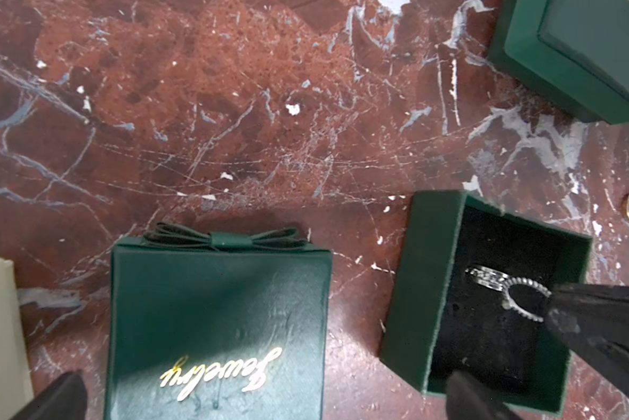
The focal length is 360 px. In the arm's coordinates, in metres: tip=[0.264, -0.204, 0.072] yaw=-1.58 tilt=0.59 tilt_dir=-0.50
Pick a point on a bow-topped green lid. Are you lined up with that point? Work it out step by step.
Bow-topped green lid: at (170, 236)
Going straight down, the gripper lands at: (235, 339)
Gap right in the picture: about -0.024 m
Gap up in the picture: about 0.036 m
Picture right, in the arm's axes = (cos(yaw), sin(yaw)) = (cos(-1.58), sin(-1.58)) = (-0.009, -1.000)
Picture up, in the arm's axes = (-sin(yaw), cos(yaw)) = (1.000, -0.009)
Move = gap right * picture right + gap up * picture up = -0.024 * (-0.009, -1.000) + 0.036 * (1.000, -0.009) = (0.036, 0.024) m
New position = tip + move = (0.264, -0.204) + (0.036, 0.024) = (0.300, -0.180) m
Length of the move = sqrt(0.036^2 + 0.024^2) = 0.043 m
Lined up (within 0.02 m)? 0.043 >= 0.02, so no
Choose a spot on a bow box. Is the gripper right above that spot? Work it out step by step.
Bow box: at (219, 301)
Going straight down, the gripper lands at: (235, 339)
Gap right in the picture: about -0.006 m
Gap up in the picture: about 0.014 m
Picture right, in the arm's axes = (cos(yaw), sin(yaw)) = (cos(-1.58), sin(-1.58)) = (-0.009, -1.000)
Picture up, in the arm's axes = (-sin(yaw), cos(yaw)) = (1.000, -0.009)
Move = gap right * picture right + gap up * picture up = -0.006 * (-0.009, -1.000) + 0.014 * (1.000, -0.009) = (0.014, 0.006) m
New position = tip + move = (0.264, -0.204) + (0.014, 0.006) = (0.278, -0.198) m
Length of the move = sqrt(0.014^2 + 0.006^2) = 0.015 m
Lined up (within 0.02 m)? 0.015 < 0.02, so yes
